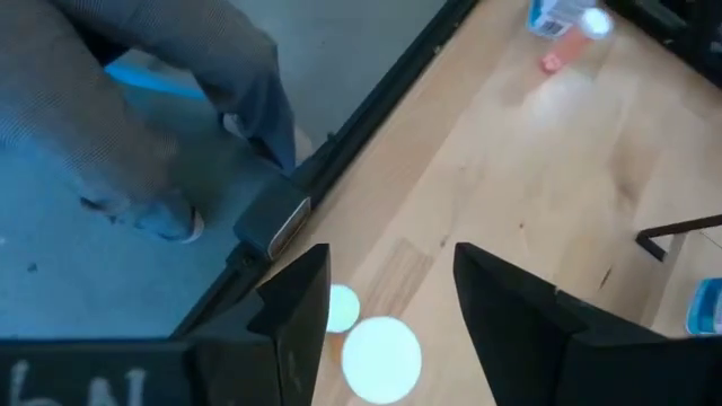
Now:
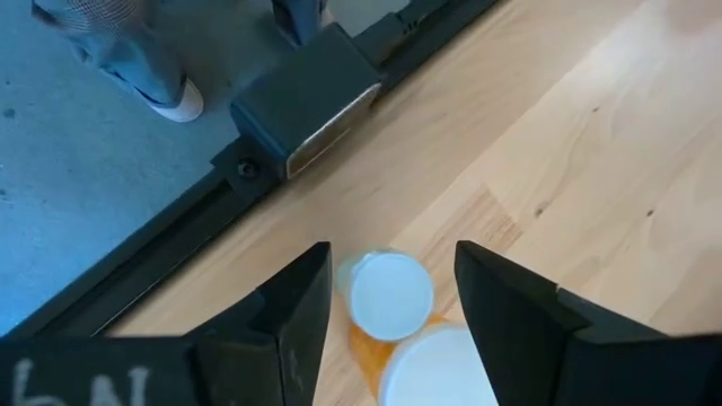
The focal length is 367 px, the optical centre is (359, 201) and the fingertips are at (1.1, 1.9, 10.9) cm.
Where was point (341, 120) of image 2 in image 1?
[292, 220]
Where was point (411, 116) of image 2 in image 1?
[342, 204]
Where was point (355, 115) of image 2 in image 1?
[303, 214]
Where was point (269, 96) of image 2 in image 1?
[250, 220]
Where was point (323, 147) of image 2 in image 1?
[289, 236]
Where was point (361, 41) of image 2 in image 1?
[295, 176]
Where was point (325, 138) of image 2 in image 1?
[287, 231]
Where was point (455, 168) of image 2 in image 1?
[378, 229]
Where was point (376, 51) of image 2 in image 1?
[304, 180]
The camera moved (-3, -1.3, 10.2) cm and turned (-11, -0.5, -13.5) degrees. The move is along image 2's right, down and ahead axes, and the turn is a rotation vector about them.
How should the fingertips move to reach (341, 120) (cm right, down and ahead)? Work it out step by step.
Match in image 1: (292, 220)
Lens distortion: small
With the camera's turn undone = (292, 220) rotated by (11, 0.5, 13.5) degrees = (300, 134)
Parallax in x = 300 - 341 = -41 px
Pixels from centre = 300 - 359 = -59 px
Depth = (focal length * move right - pixels from centre * move ahead) / parallax = (367 * (-3) - (-59) * 10.2) / (-41) = (-1101 - (-601.8)) / (-41) = -499.2 / (-41) = 12.2 cm
Right of the camera = (x - centre x) * depth / focal length = (341 - 359) * 12.2 / 367 = -0.6 cm
Down from the camera = (y - centre y) * depth / focal length = (120 - 201) * 12.2 / 367 = -2.7 cm
From the fingertips = (right, down, depth) - fingertips = (-0.6, -2.7, 12.2) - (1.1, 1.9, 10.9) = (-1.7, -4.6, 1.3) cm
Between the fingers? no
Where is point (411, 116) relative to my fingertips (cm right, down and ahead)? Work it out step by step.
Match in image 1: (342, 204)
Lens distortion: small
With the camera's turn undone = (342, 204) rotated by (11, 0.5, 13.5) degrees = (353, 130)
Parallax in x = 353 - 411 = -58 px
Pixels from centre = 353 - 359 = -6 px
Depth = (focal length * move right - pixels from centre * move ahead) / parallax = (367 * (-3) - (-6) * 10.2) / (-58) = (-1101 - (-61.2)) / (-58) = -1039.8 / (-58) = 17.9 cm
Right of the camera = (x - centre x) * depth / focal length = (411 - 359) * 17.9 / 367 = 2.5 cm
Down from the camera = (y - centre y) * depth / focal length = (116 - 201) * 17.9 / 367 = -4.1 cm
From the fingertips = (right, down, depth) - fingertips = (2.5, -4.1, 17.9) - (1.1, 1.9, 10.9) = (1.4, -6.0, 7.0) cm
Between the fingers? no
